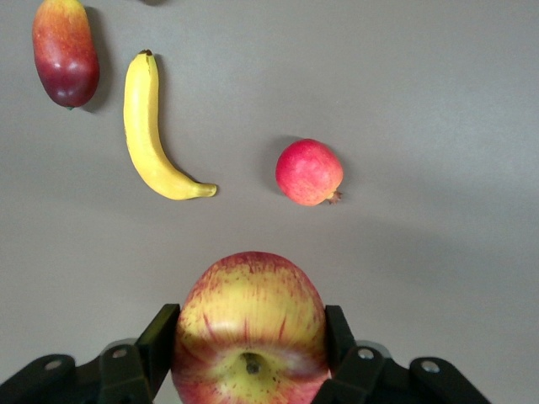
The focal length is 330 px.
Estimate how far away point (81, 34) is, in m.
0.371
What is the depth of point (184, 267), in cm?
48.2
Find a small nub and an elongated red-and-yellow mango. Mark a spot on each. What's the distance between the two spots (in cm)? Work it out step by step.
Small nub: at (335, 197), depth ≈ 39.3 cm
Elongated red-and-yellow mango: at (64, 52), depth ≈ 36.3 cm
Difference across the image ≈ 34.9 cm
Depth difference = 39.3 - 36.3 = 3.0 cm
Straight-line distance = sqrt(difference across the image^2 + depth difference^2) = sqrt(34.9^2 + 3.0^2) = 35.0 cm
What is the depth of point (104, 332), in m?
0.523
